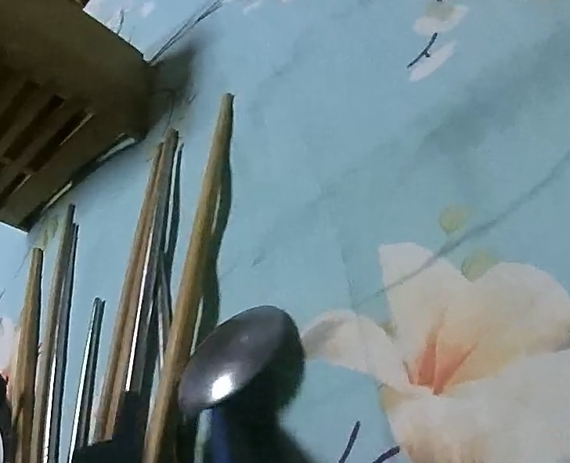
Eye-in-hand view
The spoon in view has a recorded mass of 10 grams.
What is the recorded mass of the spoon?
The recorded mass of the spoon is 10 grams.

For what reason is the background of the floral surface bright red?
The background of the floral surface is not bright red; it is light blue.

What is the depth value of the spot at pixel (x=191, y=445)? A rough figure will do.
129mm

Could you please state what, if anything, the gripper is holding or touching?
It cannot be clearly determined from this photo whether the gripper is holding or touching anything.

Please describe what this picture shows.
The picture shows several slender sticks, some wooden and some metallic in appearance, lying beside a spoon on a light blue floral surface, with a slatted brown object in the upper left corner.

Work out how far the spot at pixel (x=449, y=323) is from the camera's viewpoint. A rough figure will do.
100mm

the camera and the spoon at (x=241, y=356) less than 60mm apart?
no

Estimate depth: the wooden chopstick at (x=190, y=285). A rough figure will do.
153mm

